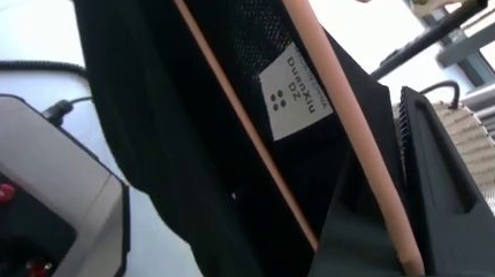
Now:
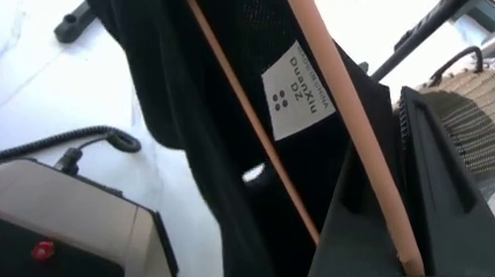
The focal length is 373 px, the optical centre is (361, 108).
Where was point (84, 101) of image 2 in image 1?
[68, 37]
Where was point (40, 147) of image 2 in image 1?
[8, 68]
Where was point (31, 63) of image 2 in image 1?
out of view
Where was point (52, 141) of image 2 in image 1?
[21, 66]
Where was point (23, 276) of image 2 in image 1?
out of view
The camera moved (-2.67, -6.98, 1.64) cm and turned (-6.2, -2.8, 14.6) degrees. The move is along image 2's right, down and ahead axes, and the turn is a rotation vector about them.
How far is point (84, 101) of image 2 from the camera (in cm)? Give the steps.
Same point in image 1: (68, 37)
Lens distortion: too large to triangulate
Estimated depth ≈ 86.3 cm
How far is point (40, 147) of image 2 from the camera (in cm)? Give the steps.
Same point in image 1: (8, 68)
Lens distortion: too large to triangulate
Estimated depth ≈ 81.0 cm
